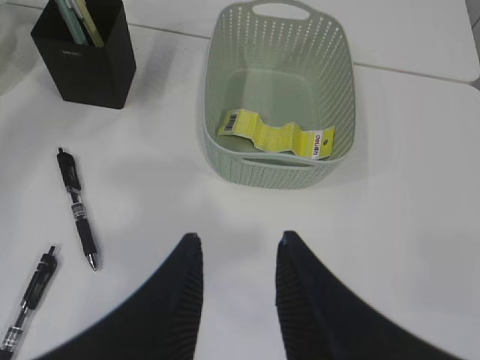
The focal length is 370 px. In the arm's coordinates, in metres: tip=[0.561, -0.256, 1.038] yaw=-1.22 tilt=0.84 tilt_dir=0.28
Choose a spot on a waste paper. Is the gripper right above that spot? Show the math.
Waste paper: at (277, 135)
Going straight down, the gripper lands at: (214, 299)
Gap right in the image ≈ 0.075 m
Gap up in the image ≈ 0.188 m
Image right, in the arm's axes = (cos(yaw), sin(yaw)) = (cos(-1.22), sin(-1.22)) = (0.344, -0.939)
Image up, in the arm's axes = (-sin(yaw), cos(yaw)) = (0.939, 0.344)
Move = gap right · image right + gap up · image up = 0.075 · (0.344, -0.939) + 0.188 · (0.939, 0.344) = (0.202, -0.006) m
Target = tip + move = (0.561, -0.256) + (0.202, -0.006) = (0.763, -0.262) m
Distance to move = √(0.202² + (-0.006)²) = 0.202 m
Lined up (within 0.02 m)? 0.202 ≥ 0.02, so no
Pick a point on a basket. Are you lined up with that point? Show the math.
Basket: at (277, 97)
Going straight down, the gripper lands at: (214, 299)
Gap right in the image ≈ 0.080 m
Gap up in the image ≈ 0.251 m
Image right, in the arm's axes = (cos(yaw), sin(yaw)) = (cos(-1.22), sin(-1.22)) = (0.344, -0.939)
Image up, in the arm's axes = (-sin(yaw), cos(yaw)) = (0.939, 0.344)
Move = gap right · image right + gap up · image up = 0.080 · (0.344, -0.939) + 0.251 · (0.939, 0.344) = (0.263, 0.011) m
Target = tip + move = (0.561, -0.256) + (0.263, 0.011) = (0.824, -0.245) m
Distance to move = √(0.263² + 0.011²) = 0.263 m
Lined up (within 0.02 m)? 0.263 ≥ 0.02, so no
